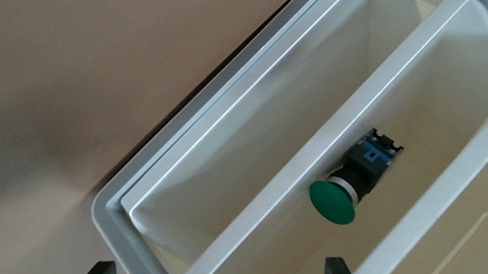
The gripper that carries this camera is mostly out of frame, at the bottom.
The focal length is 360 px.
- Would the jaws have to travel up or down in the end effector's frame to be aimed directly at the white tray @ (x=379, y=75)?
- Up
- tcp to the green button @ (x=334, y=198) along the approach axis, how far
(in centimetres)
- Roughly 8.2 centimetres
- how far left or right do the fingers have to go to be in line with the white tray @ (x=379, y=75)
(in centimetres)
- Right: 9.4 centimetres
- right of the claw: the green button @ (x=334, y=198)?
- Yes
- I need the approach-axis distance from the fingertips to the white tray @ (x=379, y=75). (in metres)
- Roughly 0.064 metres
